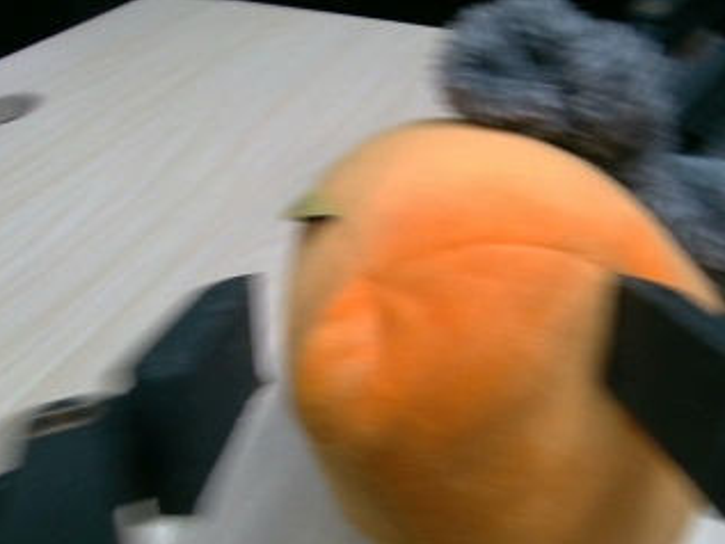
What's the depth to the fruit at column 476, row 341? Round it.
Approximately 9 cm.
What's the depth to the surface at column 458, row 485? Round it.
Approximately 9 cm.
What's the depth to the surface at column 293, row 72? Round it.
Approximately 39 cm.
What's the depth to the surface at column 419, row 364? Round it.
Approximately 9 cm.
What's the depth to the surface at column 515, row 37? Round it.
Approximately 12 cm.
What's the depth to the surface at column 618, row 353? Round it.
Approximately 8 cm.
